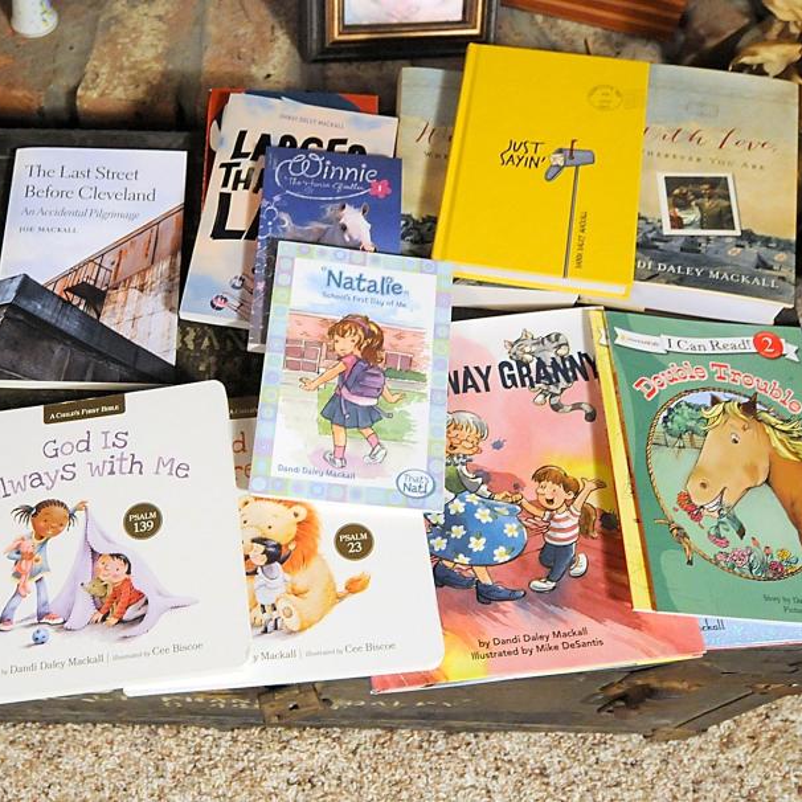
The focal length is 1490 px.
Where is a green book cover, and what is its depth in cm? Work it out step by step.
Location: (732, 474)
Opposite edges: (666, 318), (798, 622)
Size in the image = sqrt((798 - 666)^2 + (622 - 318)^2) = 331 px
Real size ≈ 22.9 cm
Distance from the camera = focal length * real size / size in the image = 1490 * 22.9 / 331 = 103.1 cm
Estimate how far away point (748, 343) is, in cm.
107.0
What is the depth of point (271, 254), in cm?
105.9
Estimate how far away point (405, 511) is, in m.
1.030
